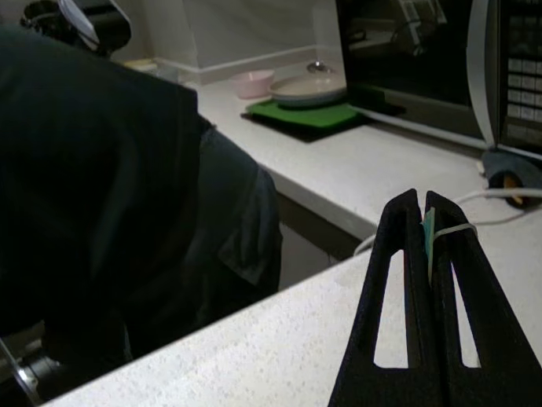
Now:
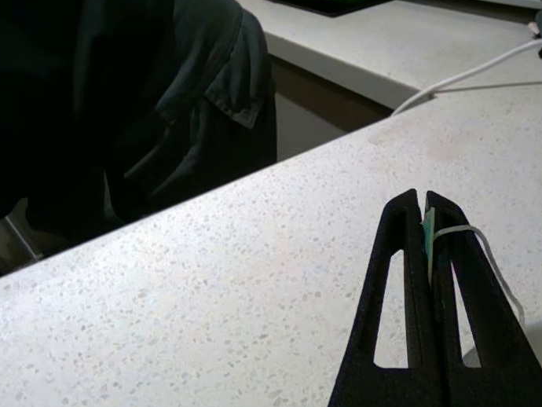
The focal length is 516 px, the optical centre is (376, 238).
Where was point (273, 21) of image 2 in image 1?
[255, 146]
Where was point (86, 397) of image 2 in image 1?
out of view
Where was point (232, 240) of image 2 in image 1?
[216, 384]
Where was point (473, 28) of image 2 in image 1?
[429, 161]
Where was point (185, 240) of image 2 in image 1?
[176, 384]
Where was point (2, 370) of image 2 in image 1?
out of view
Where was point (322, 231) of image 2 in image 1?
[294, 376]
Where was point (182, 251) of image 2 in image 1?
[173, 395]
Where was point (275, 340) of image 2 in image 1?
out of view
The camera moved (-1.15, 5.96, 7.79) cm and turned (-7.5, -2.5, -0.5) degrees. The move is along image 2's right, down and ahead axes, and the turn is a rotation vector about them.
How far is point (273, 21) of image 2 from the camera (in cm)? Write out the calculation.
Same point in image 1: (255, 146)
Lens distortion: small
Without the rotation = (255, 146) rotated by (7.5, 2.5, 0.5) degrees = (276, 74)
Shift in y = 74 − 21 = 53 px
Pixels from centre = 74 − 238 = -164 px
Depth = (focal length × move down − pixels from centre × move ahead) / shift = (516 × 5.96 − (-164) × 7.79) / 53 = (3075.36 − (-1277.56)) / 53 = 4352.92 / 53 = 82.1 cm
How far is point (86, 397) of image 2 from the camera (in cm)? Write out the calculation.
Same point in image 1: out of view, so can't triangulate
Estimated depth ≈ 25.9 cm
